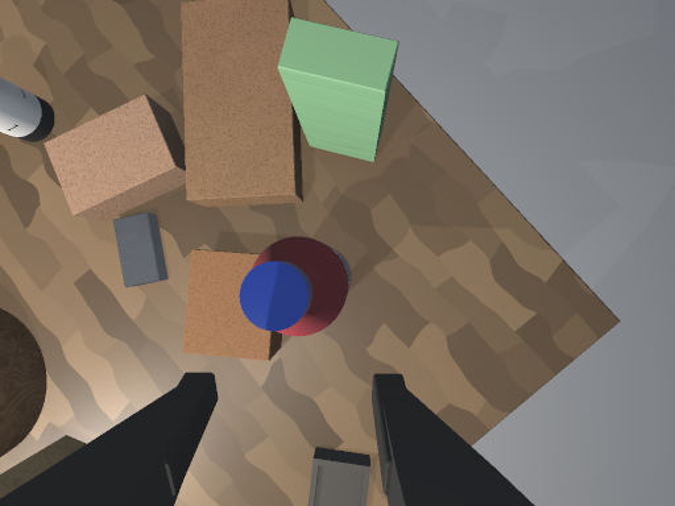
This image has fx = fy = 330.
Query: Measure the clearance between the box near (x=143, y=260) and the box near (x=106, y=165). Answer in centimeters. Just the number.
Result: 0.9
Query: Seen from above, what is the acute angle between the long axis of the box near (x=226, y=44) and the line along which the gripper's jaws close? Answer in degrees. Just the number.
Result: 87
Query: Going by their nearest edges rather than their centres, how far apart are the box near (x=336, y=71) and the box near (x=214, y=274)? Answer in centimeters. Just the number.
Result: 11.3
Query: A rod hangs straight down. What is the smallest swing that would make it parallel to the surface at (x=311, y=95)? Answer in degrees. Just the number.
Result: 0
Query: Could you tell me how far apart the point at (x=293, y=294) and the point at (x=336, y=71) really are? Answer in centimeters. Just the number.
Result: 13.8
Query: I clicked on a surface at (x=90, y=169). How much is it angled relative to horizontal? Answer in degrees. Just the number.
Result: 0
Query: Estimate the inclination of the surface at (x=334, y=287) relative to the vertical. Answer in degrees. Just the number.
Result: 24
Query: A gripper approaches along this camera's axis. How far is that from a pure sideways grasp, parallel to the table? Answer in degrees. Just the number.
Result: 86
